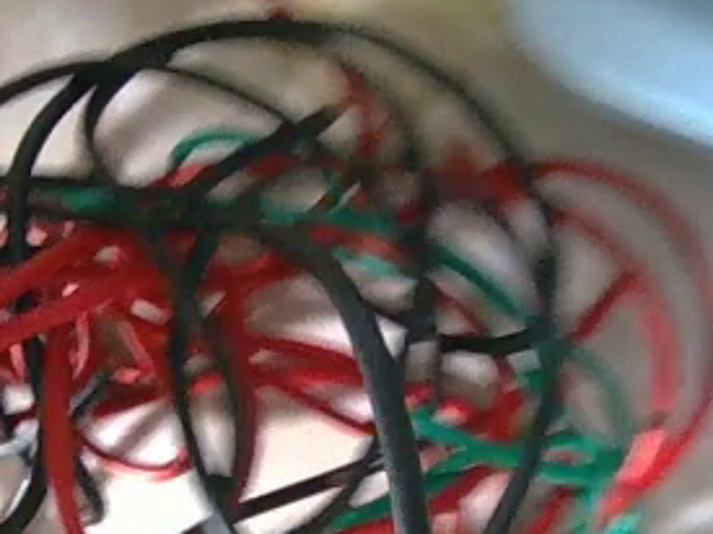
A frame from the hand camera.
depth of point (x=574, y=283): 19.2 cm
point (x=325, y=454) distance to camera: 19.8 cm
camera-to-point (x=709, y=361) distance: 18.7 cm
point (x=136, y=460) camera range: 20.5 cm
